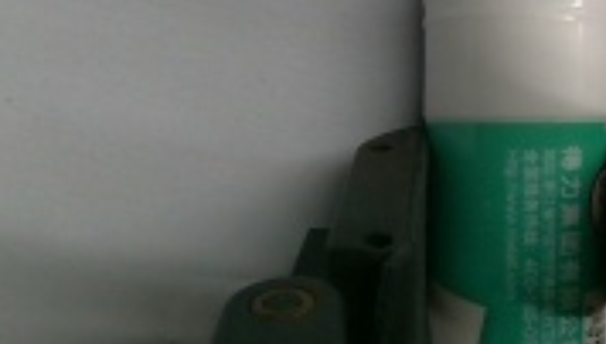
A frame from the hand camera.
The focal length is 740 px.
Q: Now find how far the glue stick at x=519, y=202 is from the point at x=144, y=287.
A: 4.7 cm
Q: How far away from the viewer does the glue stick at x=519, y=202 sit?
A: 8.1 cm
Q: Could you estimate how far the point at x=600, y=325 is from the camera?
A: 8.4 cm
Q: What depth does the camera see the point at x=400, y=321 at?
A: 7.1 cm
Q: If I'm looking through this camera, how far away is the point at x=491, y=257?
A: 8.2 cm
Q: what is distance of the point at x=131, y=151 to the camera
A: 9.4 cm
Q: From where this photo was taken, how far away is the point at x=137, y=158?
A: 9.4 cm
